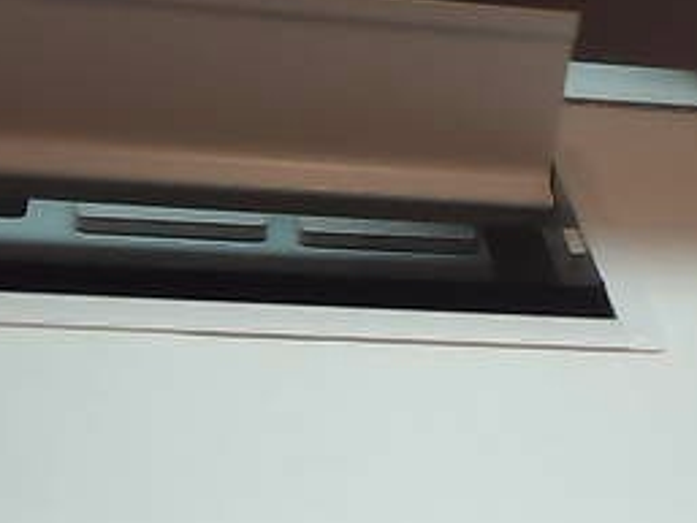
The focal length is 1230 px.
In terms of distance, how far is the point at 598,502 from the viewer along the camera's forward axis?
30.7 centimetres

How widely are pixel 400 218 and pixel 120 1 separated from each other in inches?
4.28

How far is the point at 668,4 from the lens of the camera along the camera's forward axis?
453 mm

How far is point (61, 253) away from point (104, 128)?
2.46 inches

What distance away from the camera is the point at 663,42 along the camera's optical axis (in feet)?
1.519

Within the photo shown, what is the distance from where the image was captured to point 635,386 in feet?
1.145

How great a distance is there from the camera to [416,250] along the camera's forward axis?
0.392m

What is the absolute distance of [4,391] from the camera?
31.4cm

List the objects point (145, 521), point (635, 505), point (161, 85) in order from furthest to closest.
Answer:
point (161, 85)
point (635, 505)
point (145, 521)

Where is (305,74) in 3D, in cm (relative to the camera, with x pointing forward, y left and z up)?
(41.5, 1.4, 6.0)

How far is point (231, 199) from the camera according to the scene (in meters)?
0.405

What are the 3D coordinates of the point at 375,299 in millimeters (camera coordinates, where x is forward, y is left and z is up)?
(367, -8, -11)

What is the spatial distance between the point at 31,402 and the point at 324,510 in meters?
0.080

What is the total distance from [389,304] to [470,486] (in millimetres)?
77

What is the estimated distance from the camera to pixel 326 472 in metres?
0.304

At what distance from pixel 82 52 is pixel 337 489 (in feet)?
0.582

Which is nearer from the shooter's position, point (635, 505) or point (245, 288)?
point (635, 505)

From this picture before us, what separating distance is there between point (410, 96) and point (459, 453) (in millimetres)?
151

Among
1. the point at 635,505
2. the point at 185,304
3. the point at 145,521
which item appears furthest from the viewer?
the point at 185,304

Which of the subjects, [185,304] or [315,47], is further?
[315,47]

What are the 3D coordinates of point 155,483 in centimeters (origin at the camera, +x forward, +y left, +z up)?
(29.4, 4.6, -5.3)

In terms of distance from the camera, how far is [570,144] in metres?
0.463

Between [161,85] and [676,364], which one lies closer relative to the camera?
[676,364]
